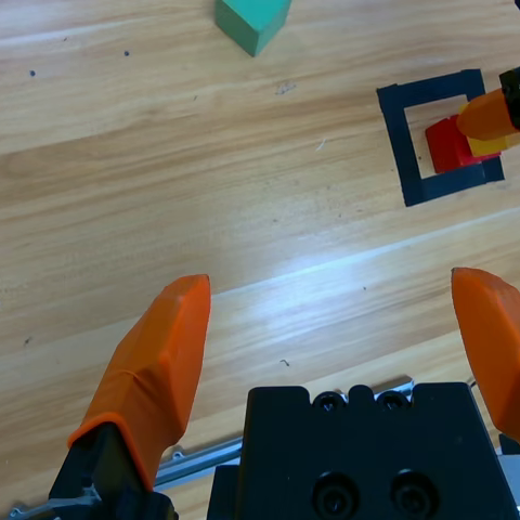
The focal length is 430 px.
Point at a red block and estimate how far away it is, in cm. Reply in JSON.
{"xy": [450, 148], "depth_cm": 34.2}
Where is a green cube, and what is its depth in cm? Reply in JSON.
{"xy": [249, 22], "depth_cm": 29.7}
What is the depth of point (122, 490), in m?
0.080
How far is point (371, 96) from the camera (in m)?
0.359
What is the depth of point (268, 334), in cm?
34.6
